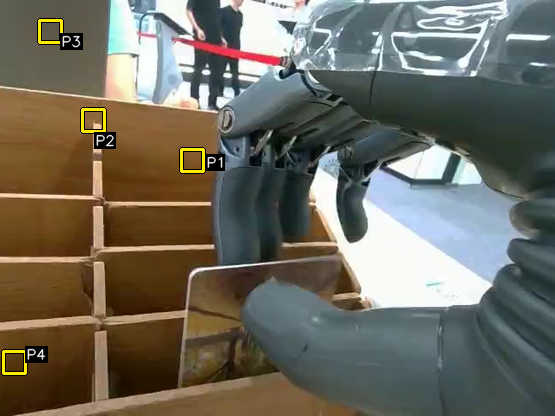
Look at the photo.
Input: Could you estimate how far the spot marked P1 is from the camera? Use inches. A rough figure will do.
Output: 8 inches
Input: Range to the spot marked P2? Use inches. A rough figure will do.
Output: 7 inches
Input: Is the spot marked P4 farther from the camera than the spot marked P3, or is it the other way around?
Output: The spot marked P3
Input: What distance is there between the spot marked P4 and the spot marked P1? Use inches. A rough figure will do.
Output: 5 inches
